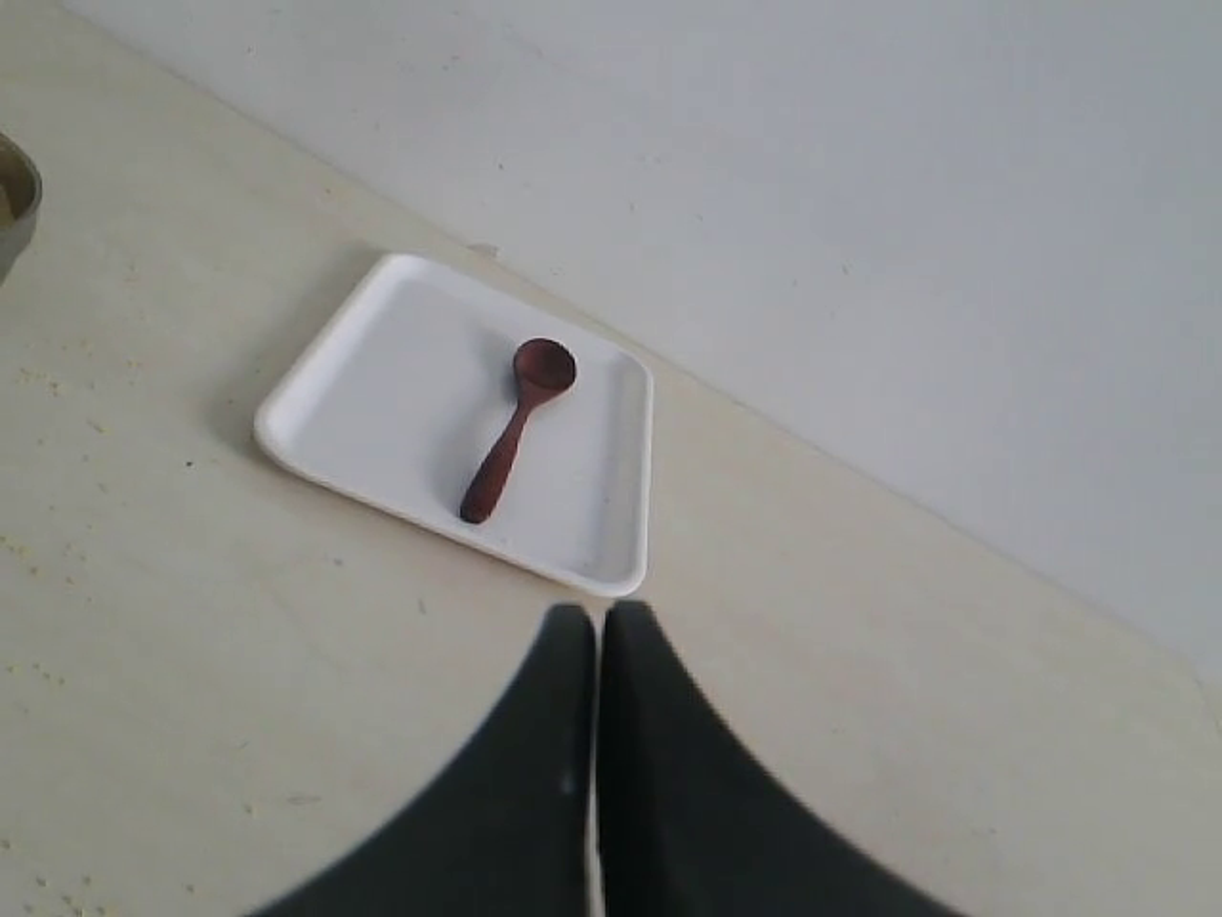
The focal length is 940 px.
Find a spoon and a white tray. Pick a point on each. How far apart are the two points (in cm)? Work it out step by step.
Spoon: pixel (545, 367), depth: about 57.4 cm
White tray: pixel (388, 411), depth: about 49.0 cm
Gap in the image plane: about 8.1 cm
Depth gap = 57.4 - 49.0 = 8.4 cm
Straight-line distance = sqrt(gap in the image plane^2 + depth gap^2) = sqrt(8.1^2 + 8.4^2) = 11.7 cm
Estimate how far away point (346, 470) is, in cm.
43.6
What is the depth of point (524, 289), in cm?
68.6
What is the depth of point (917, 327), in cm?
63.5
